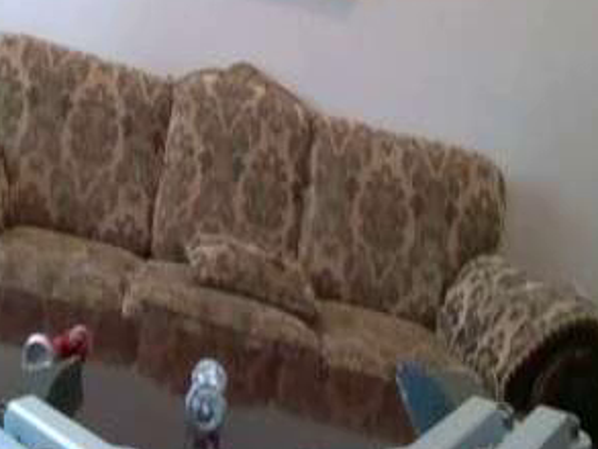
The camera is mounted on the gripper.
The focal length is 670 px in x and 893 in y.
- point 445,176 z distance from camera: 2.6 m
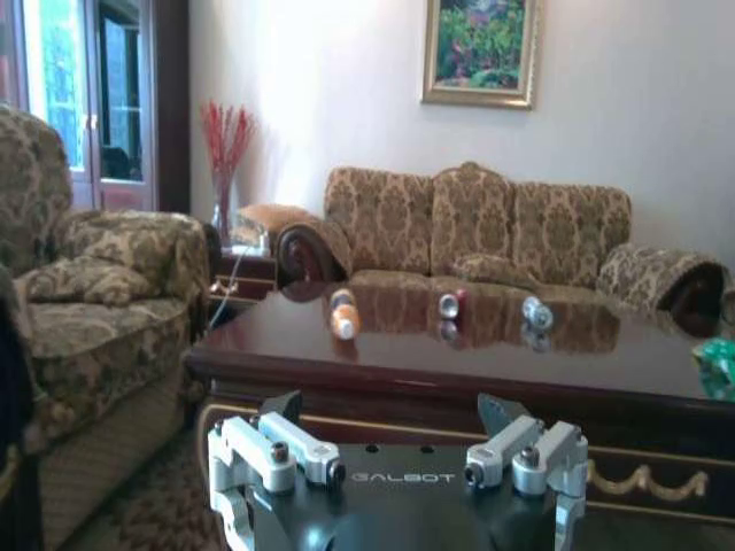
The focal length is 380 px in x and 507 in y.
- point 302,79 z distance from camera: 2.8 m
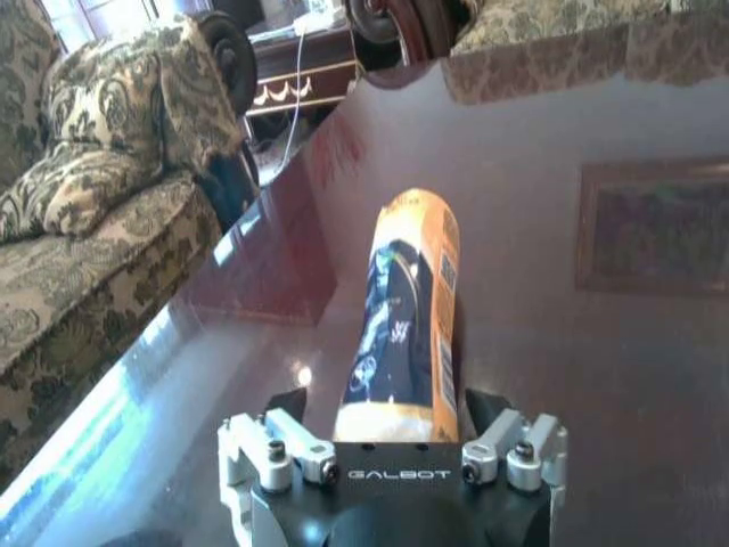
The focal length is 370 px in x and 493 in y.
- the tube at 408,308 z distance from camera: 0.2 m
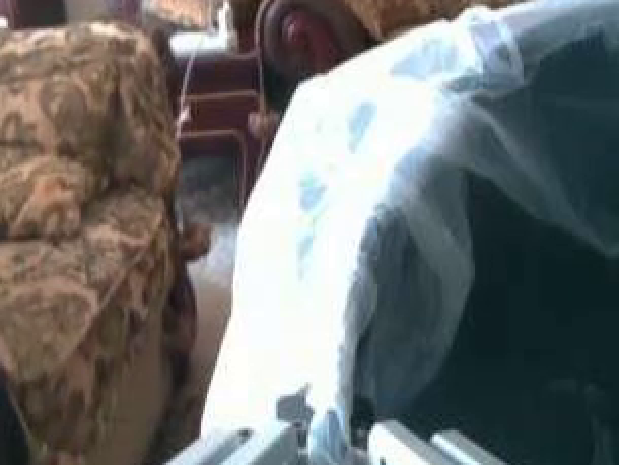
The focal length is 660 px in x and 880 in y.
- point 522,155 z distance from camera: 0.2 m
